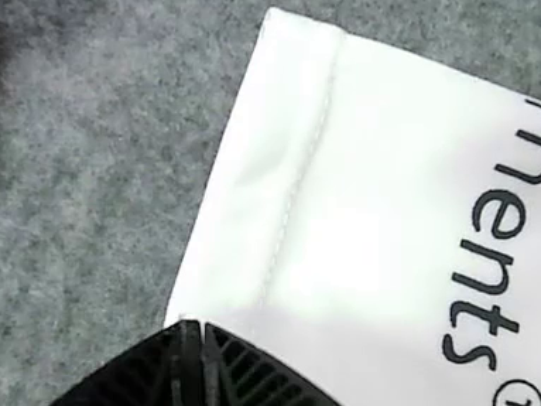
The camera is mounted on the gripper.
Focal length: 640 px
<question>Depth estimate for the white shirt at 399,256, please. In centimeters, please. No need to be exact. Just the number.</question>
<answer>15</answer>
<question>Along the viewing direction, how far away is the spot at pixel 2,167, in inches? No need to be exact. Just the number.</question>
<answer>6</answer>
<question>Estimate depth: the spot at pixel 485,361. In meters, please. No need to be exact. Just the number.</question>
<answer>0.15</answer>
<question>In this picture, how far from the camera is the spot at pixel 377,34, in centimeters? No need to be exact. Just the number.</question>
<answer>16</answer>
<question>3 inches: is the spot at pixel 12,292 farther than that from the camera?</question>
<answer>Yep</answer>
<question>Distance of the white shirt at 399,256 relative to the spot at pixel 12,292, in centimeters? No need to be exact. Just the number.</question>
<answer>9</answer>
